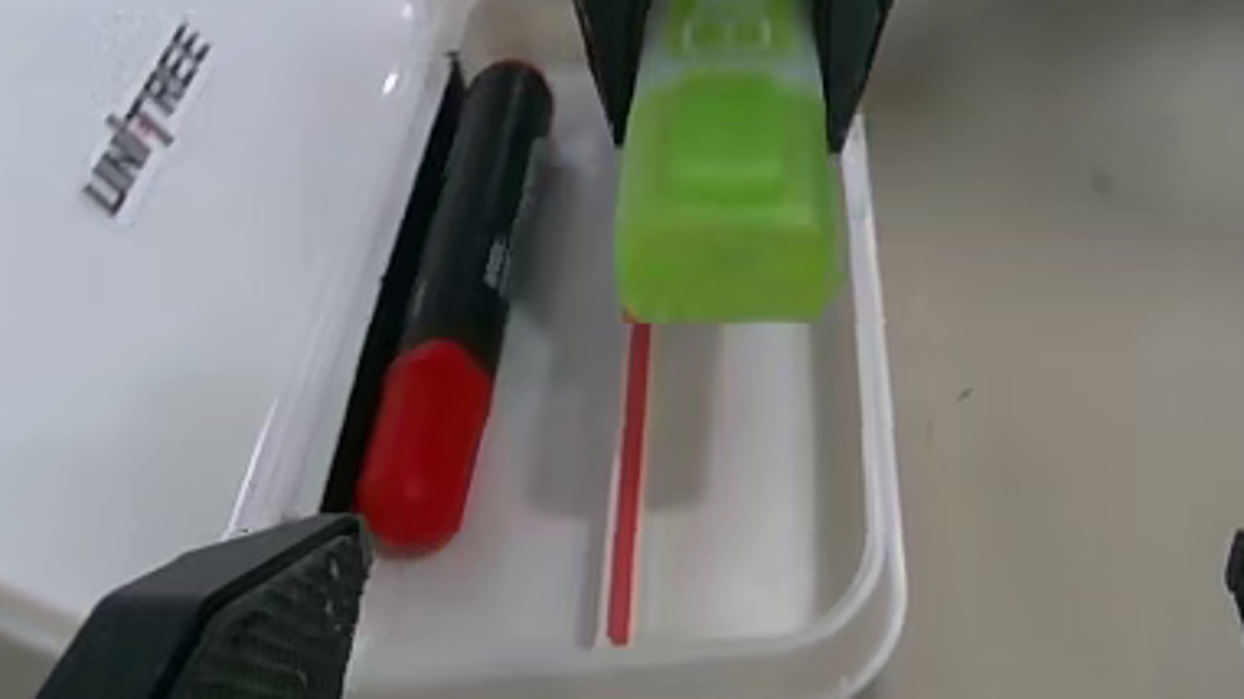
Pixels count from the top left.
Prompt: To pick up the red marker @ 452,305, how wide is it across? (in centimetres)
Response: 1.6 centimetres

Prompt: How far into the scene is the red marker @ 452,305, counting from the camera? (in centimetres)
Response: 21.4 centimetres

